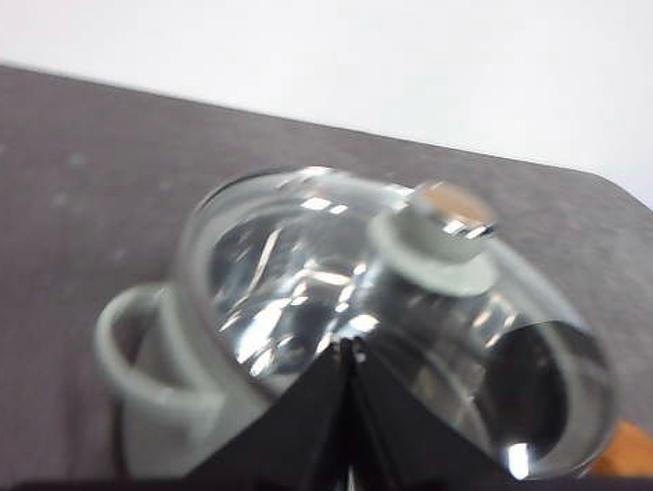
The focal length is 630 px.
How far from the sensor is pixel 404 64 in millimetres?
915

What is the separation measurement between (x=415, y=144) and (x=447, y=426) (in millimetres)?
915

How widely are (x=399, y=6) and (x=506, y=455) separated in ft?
2.173

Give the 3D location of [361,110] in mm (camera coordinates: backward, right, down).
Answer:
(-938, 52, -203)

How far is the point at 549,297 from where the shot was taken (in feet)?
1.300

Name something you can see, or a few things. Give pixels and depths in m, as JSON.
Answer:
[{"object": "potato", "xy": [634, 452], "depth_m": 0.451}, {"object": "lid", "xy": [311, 272], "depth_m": 0.413}]

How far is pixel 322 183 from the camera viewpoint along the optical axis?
404 mm

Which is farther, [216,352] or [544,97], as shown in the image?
[544,97]

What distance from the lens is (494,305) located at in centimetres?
40.6

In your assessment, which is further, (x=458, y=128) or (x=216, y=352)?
(x=458, y=128)

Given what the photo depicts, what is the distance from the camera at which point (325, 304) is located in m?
0.429

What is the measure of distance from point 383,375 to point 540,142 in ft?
3.582

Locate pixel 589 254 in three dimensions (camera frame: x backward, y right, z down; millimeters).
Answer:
(-851, 360, 12)

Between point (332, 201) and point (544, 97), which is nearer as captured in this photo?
point (332, 201)

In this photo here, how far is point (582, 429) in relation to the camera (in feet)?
0.983

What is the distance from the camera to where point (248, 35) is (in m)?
0.804

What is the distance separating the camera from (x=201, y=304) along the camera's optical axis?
0.273 m

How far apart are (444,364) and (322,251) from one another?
0.357 feet
